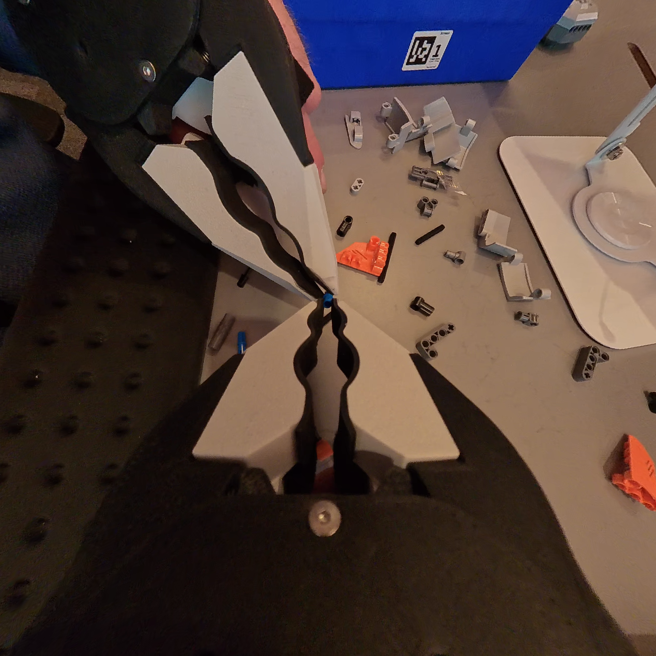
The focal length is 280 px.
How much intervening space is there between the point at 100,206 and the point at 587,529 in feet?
1.196

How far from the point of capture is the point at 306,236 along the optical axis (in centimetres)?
12.7

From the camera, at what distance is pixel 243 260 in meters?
0.142

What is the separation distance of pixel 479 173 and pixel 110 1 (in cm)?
27.8

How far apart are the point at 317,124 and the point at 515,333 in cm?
24.8

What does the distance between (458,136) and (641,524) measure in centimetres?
32.7

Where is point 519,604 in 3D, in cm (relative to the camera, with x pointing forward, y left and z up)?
(4.0, -2.8, -4.1)

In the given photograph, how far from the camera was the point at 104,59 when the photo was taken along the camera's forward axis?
0.097 metres

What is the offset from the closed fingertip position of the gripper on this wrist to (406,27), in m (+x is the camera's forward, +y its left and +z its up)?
(0.083, -0.066, 0.242)

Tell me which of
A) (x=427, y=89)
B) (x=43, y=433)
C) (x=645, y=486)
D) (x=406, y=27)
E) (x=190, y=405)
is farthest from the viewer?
(x=427, y=89)

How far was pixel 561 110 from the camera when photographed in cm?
31.4

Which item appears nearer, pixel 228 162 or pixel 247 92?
pixel 247 92

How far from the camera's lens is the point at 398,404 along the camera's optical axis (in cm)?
7.7

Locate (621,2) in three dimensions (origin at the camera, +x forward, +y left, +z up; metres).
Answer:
(0.431, -0.460, 0.510)

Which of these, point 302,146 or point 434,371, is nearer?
point 434,371

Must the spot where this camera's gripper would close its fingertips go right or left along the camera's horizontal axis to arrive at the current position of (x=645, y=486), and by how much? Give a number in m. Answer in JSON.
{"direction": "right", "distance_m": 0.195}

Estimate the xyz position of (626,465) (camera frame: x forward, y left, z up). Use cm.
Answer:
(18.4, -20.0, -9.2)

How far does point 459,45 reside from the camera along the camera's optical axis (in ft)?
0.859

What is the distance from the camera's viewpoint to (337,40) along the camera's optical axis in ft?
0.760

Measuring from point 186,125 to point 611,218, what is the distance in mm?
345

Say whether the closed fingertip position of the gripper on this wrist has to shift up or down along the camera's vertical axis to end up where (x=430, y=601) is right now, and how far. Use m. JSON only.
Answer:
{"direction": "down", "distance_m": 0.055}

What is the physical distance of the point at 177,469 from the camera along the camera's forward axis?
6.1 centimetres

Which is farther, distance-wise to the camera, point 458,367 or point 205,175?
point 458,367

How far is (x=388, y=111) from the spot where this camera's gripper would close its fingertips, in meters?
0.216

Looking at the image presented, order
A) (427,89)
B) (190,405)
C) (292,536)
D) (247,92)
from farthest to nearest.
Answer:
(427,89), (247,92), (190,405), (292,536)

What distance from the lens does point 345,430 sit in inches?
3.05

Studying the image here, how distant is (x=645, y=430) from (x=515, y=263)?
0.492 feet
